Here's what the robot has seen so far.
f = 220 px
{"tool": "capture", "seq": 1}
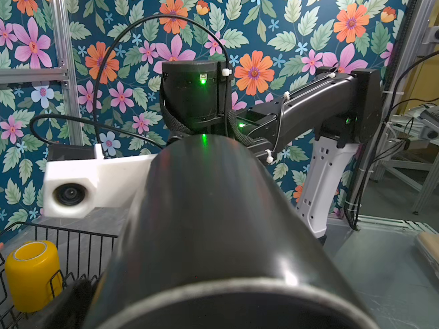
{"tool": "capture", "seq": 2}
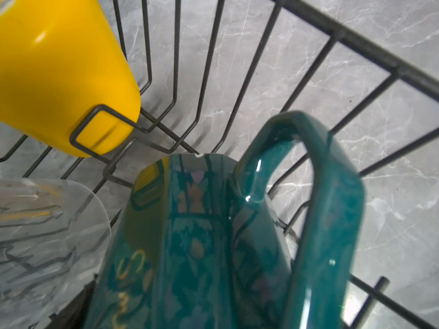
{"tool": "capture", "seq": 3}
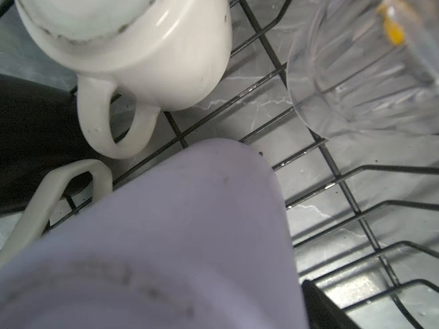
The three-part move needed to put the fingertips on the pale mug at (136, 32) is 21 mm to the left, 91 mm up and 25 mm forward.
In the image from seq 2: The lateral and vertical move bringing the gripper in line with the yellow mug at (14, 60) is 69 mm to the left and 83 mm up.
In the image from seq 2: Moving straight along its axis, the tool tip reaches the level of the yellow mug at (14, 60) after 32 mm.
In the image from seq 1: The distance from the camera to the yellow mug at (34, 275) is 401 mm.
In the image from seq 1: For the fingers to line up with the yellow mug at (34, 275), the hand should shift 295 mm to the left.
